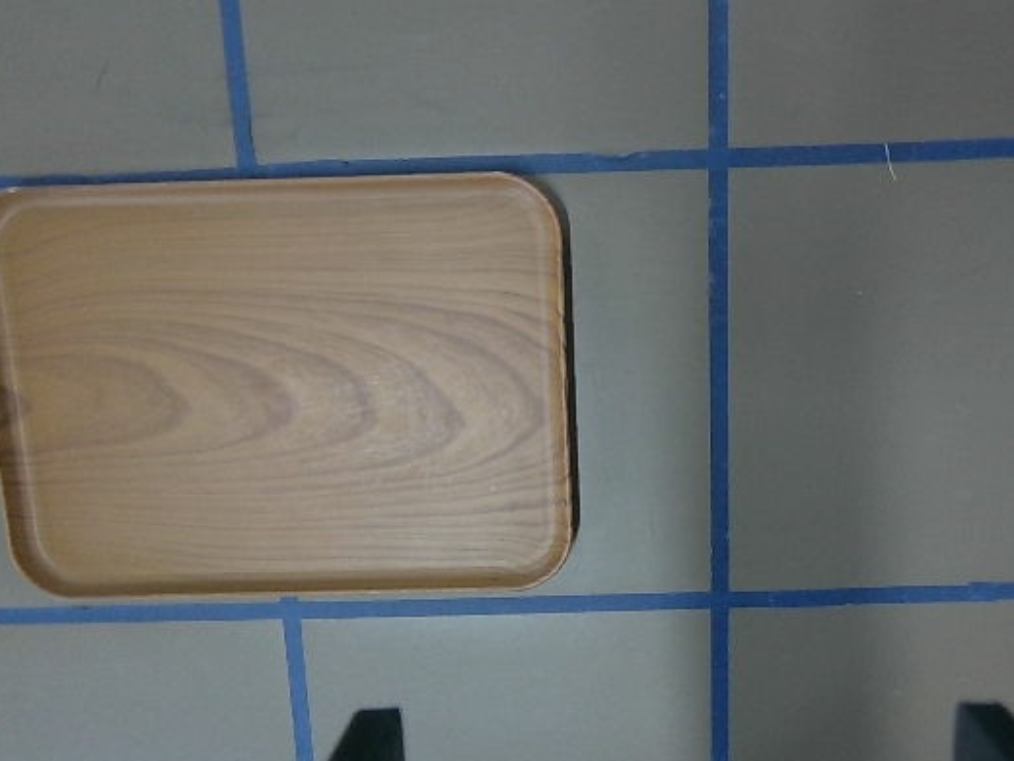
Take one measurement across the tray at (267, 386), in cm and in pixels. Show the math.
Real size ≈ 22.4 cm
Edge pixels: (268, 182), (279, 591)
Size in pixels = √((279 - 268)² + (591 - 182)²) = 409 px
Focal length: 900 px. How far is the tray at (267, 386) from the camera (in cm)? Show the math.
Distance = focal length × real size / size in pixels = 900 × 22.4 / 409 = 49.3 cm
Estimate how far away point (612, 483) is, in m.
0.494
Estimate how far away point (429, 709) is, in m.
0.521
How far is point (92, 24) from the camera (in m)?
0.452
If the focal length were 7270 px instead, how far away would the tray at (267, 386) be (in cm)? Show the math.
Distance = focal length × real size / size in pixels = 7270 × 22.4 / 409 = 398.2 cm
